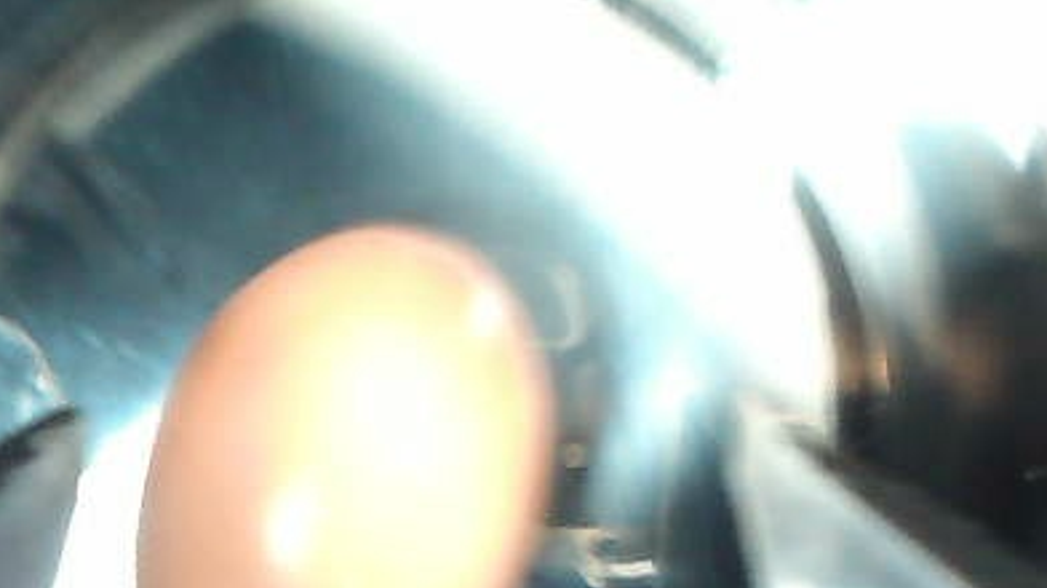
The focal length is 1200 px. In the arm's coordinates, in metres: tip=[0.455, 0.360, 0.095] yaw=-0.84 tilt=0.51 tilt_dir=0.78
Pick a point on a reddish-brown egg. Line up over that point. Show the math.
Reddish-brown egg: at (351, 490)
Spot straight below the gripper: (436, 437)
Offset right in the picture: about -0.008 m
Offset up in the picture: about -0.005 m
Picture right, in the arm's axes = (cos(yaw), sin(yaw)) = (cos(-0.84), sin(-0.84)) = (0.667, -0.745)
Picture up, in the arm's axes = (-sin(yaw), cos(yaw)) = (0.745, 0.667)
Move = offset right * picture right + offset up * picture up = -0.008 * (0.667, -0.745) + (-0.005) * (0.745, 0.667) = (-0.009, 0.003) m
New position = tip + move = (0.455, 0.360) + (-0.009, 0.003) = (0.446, 0.363) m
Distance to move = sqrt((-0.009)^2 + 0.003^2) = 0.009 m
Lined up to begin with (within 0.02 m)? 0.009 < 0.02, so yes
